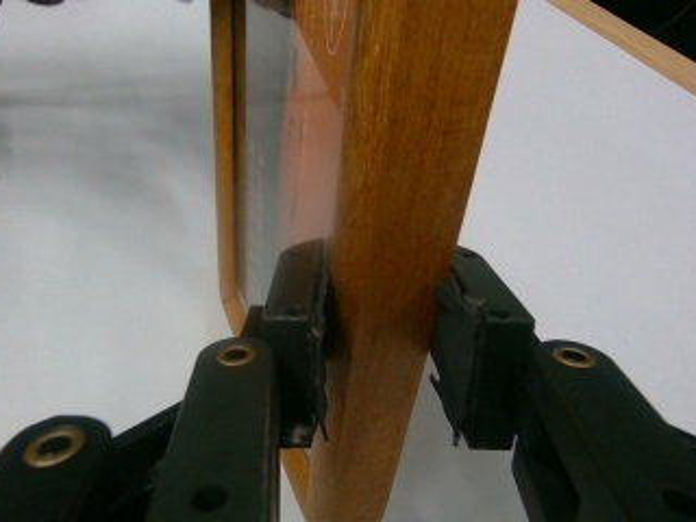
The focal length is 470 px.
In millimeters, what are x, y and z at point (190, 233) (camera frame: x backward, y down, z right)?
(-242, -14, -82)

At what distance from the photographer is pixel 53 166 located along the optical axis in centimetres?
26.4

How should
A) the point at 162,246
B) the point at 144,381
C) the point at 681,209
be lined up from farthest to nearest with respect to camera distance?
the point at 681,209 → the point at 162,246 → the point at 144,381

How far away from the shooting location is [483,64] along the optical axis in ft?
0.23

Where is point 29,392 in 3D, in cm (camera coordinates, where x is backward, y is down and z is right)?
(-18.2, 5.3, -12.7)

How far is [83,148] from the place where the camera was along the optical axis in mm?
275

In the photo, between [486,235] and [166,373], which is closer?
[166,373]

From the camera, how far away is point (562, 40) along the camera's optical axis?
41.3cm

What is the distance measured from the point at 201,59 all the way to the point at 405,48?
0.33 m

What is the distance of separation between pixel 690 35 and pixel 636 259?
137.1cm

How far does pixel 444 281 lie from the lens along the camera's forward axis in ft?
0.29

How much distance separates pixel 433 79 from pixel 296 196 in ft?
0.13

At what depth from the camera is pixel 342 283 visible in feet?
0.28

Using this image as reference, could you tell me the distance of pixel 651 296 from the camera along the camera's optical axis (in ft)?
0.79

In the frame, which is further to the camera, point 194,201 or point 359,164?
point 194,201

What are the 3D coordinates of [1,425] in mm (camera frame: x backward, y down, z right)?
(-173, 63, -133)

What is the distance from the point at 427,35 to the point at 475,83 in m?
0.01

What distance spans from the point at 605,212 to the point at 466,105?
24.5cm

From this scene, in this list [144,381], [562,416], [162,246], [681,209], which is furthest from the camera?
[681,209]

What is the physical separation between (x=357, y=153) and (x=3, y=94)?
1.106ft

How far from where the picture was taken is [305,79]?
8.5 cm

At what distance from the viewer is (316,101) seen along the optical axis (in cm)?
8.3

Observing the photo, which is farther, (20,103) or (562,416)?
(20,103)
